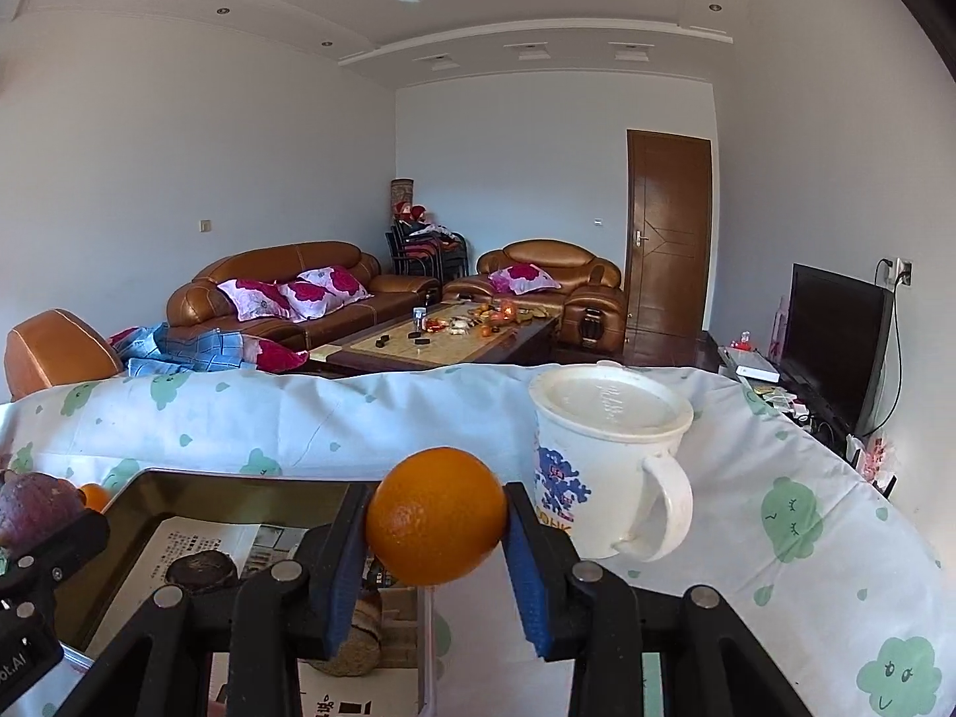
1. If one were laid flat on top of the other, which could completely hide the other from above, the orange located at (436, 513) or the white mug?
The white mug
2. A speaker who always confuses left and right asks for 'the left one' of the white mug and the orange located at (436, 513) in this picture. Which do they actually want, the white mug or the orange located at (436, 513)?
The white mug
3. Would pushing the orange located at (436, 513) to the right, as seen from the camera, move it toward the white mug?
Yes
4. Does the white mug fail to be farther from the lens than the orange located at (436, 513)?
No
5. If the orange located at (436, 513) were picked up and set down right beside the white mug, would it have moved mostly away from the camera or toward the camera?
Away from the camera
